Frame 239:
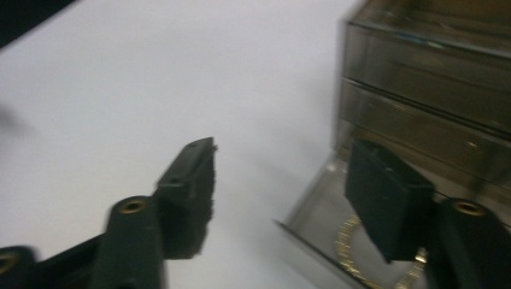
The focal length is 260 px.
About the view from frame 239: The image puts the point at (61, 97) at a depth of 30 centimetres.
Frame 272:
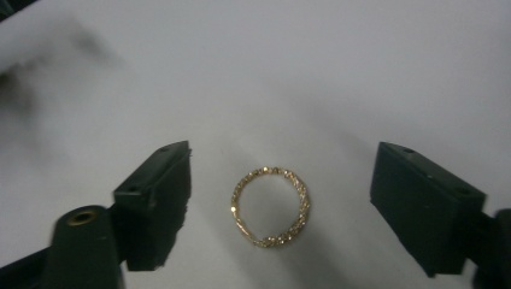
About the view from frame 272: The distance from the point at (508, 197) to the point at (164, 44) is 26 centimetres.
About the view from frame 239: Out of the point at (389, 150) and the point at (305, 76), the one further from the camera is the point at (305, 76).
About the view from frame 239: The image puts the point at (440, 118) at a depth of 12 centimetres.
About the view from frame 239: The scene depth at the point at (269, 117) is 22 centimetres.
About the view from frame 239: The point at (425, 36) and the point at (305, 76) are 15 centimetres apart.
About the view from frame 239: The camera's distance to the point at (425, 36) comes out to 10 centimetres.
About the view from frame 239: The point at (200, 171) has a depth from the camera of 8 centimetres.
